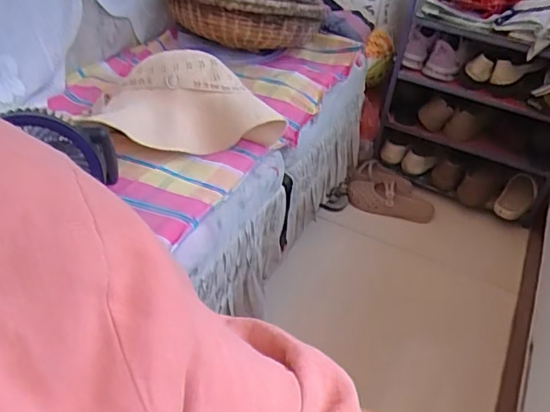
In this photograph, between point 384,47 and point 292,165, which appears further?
point 384,47

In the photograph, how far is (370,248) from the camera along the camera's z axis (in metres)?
1.558

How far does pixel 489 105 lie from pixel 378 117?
388 millimetres

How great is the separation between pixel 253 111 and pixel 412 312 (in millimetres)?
944

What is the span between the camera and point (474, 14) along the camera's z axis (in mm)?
1628

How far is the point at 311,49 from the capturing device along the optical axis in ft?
4.437

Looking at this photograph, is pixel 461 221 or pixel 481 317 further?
pixel 461 221

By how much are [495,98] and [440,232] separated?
437 mm

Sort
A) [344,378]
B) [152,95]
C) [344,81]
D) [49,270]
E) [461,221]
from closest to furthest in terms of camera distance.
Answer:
[49,270]
[344,378]
[152,95]
[344,81]
[461,221]

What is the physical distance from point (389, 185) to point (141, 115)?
37.15 inches

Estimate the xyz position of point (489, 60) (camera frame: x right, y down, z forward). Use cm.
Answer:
(63.8, -43.5, 158.0)

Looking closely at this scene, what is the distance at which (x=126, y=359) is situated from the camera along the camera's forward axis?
0.638ft

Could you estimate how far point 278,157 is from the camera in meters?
1.075

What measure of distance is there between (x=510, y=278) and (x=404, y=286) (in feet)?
0.959

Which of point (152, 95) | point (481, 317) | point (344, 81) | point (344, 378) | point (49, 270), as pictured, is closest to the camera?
point (49, 270)

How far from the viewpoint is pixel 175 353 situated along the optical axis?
20.3cm

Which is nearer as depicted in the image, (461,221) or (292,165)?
(292,165)

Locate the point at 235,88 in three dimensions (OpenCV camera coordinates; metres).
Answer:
(-0.071, -0.213, 0.956)

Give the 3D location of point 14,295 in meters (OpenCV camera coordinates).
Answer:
(-0.087, 0.030, 0.177)

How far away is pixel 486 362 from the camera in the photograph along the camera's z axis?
152.8 cm

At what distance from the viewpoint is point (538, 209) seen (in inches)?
63.16

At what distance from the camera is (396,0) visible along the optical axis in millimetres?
1821

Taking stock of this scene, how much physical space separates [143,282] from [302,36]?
1.158 m
